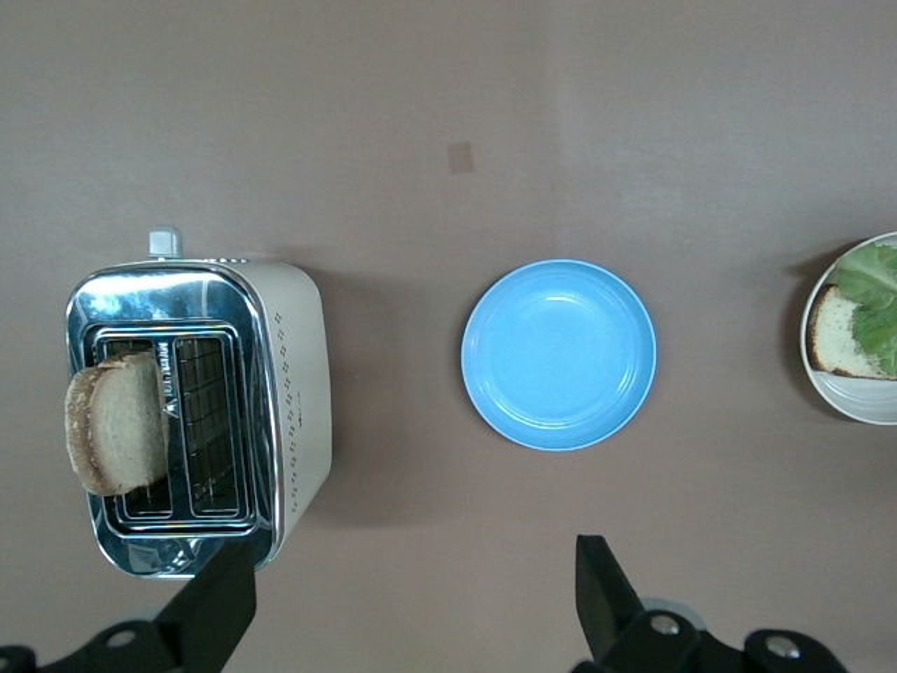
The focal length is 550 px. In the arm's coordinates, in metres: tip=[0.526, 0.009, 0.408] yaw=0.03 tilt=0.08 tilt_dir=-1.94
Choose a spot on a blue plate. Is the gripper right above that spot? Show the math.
Blue plate: pixel (558, 347)
Spot straight below the gripper: (454, 338)
Error right in the image ~ 0.109 m
Error up in the image ~ -0.010 m
Image right, in the arm's axes = (cos(yaw), sin(yaw)) = (cos(0.03), sin(0.03)) = (1.000, 0.030)
Image up, in the arm's axes = (-sin(yaw), cos(yaw)) = (-0.030, 1.000)
Move = error right * image right + error up * image up = 0.109 * (1.000, 0.030) + (-0.010) * (-0.030, 1.000) = (0.109, -0.007) m
New position = tip + move = (0.526, 0.009) + (0.109, -0.007) = (0.635, 0.002) m
Distance to move = sqrt(0.109**2 + (-0.007)**2) = 0.109 m
Lined up (within 0.02 m)? 0.109 >= 0.02, so no
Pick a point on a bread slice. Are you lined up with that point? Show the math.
Bread slice: pixel (117, 426)
Spot straight below the gripper: (454, 338)
Error right in the image ~ -0.236 m
Error up in the image ~ -0.028 m
Image right, in the arm's axes = (cos(yaw), sin(yaw)) = (cos(0.03), sin(0.03)) = (1.000, 0.030)
Image up, in the arm's axes = (-sin(yaw), cos(yaw)) = (-0.030, 1.000)
Move = error right * image right + error up * image up = -0.236 * (1.000, 0.030) + (-0.028) * (-0.030, 1.000) = (-0.235, -0.035) m
New position = tip + move = (0.526, 0.009) + (-0.235, -0.035) = (0.291, -0.026) m
Distance to move = sqrt((-0.235)**2 + (-0.035)**2) = 0.238 m
Lined up (within 0.02 m)? 0.238 >= 0.02, so no
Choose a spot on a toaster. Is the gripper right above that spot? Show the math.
Toaster: pixel (231, 328)
Spot straight below the gripper: (454, 338)
Error right in the image ~ -0.157 m
Error up in the image ~ 0.038 m
Image right, in the arm's axes = (cos(yaw), sin(yaw)) = (cos(0.03), sin(0.03)) = (1.000, 0.030)
Image up, in the arm's axes = (-sin(yaw), cos(yaw)) = (-0.030, 1.000)
Move = error right * image right + error up * image up = -0.157 * (1.000, 0.030) + 0.038 * (-0.030, 1.000) = (-0.158, 0.033) m
New position = tip + move = (0.526, 0.009) + (-0.158, 0.033) = (0.368, 0.042) m
Distance to move = sqrt((-0.158)**2 + 0.033**2) = 0.161 m
Lined up (within 0.02 m)? 0.161 >= 0.02, so no
